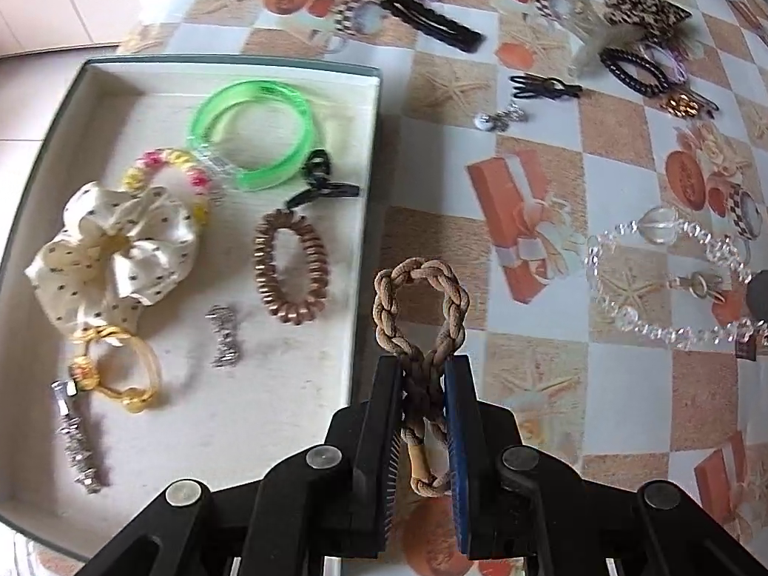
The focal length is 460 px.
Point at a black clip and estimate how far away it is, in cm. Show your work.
Position in the image: (314, 172)
Opposite edges: (313, 150), (322, 198)
Size in the image = sqrt((322 - 313)**2 + (198 - 150)**2) = 49 px
Real size ~ 2.7 cm
Depth = focal length * real size / size in the image = 460 * 2.7 / 49 = 25.3 cm
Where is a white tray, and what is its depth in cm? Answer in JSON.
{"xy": [220, 426], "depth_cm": 20.1}
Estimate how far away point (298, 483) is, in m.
0.07
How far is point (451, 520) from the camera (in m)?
0.21
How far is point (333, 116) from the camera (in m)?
0.28
